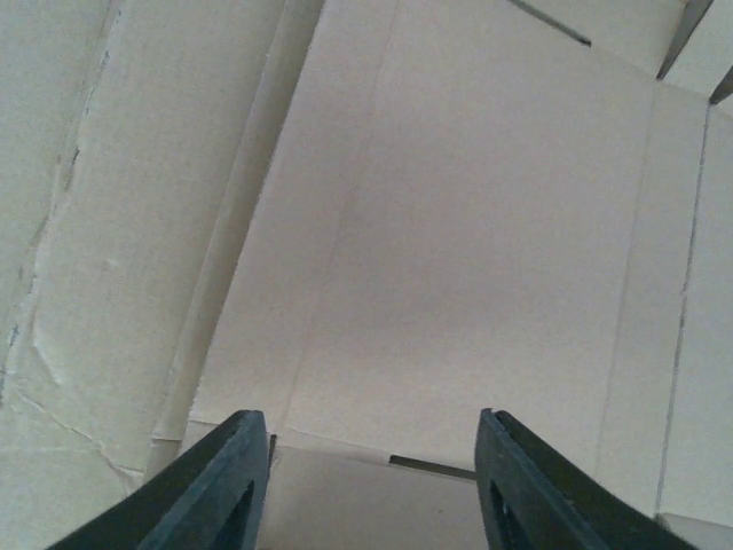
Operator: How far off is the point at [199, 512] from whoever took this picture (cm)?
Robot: 6.5 cm
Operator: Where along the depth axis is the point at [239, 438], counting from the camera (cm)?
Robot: 8.3 cm
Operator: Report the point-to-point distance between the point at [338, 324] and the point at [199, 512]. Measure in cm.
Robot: 8.9 cm
